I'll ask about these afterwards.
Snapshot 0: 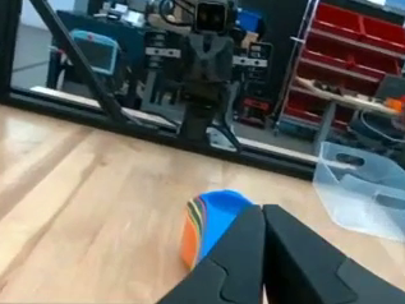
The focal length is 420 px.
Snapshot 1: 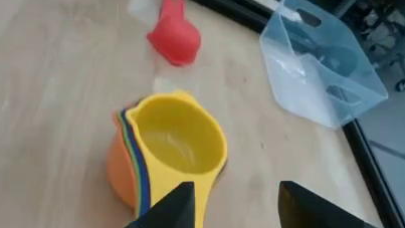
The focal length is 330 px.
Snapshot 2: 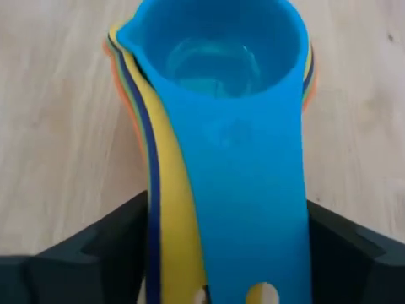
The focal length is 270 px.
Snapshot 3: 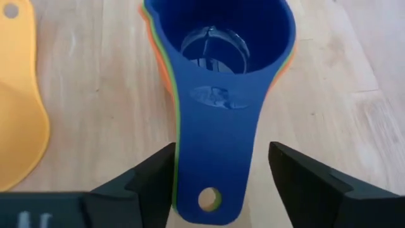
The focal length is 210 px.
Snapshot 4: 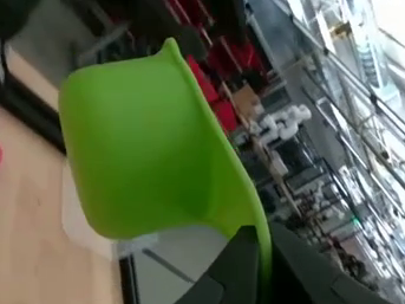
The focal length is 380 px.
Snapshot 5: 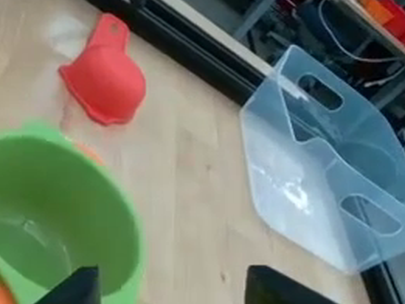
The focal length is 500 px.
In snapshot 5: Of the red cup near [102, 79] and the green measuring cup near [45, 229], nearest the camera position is the green measuring cup.
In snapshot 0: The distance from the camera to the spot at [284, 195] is 66.1 centimeters.
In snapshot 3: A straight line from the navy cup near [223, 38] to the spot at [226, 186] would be 9.9 centimeters long.
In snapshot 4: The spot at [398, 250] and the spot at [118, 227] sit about 562.9 centimeters from each other.
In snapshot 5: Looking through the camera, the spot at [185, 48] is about 49.6 centimeters away.
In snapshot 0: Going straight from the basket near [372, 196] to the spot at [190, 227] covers 30.8 centimeters.
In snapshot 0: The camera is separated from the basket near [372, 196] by 58.0 centimeters.
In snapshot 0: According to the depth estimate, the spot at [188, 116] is 73.6 centimeters from the camera.
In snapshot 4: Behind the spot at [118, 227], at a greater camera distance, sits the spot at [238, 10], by 16.2 centimeters.
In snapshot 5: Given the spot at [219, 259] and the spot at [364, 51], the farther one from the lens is the spot at [364, 51].
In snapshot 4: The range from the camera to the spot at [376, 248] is 503.6 centimeters.
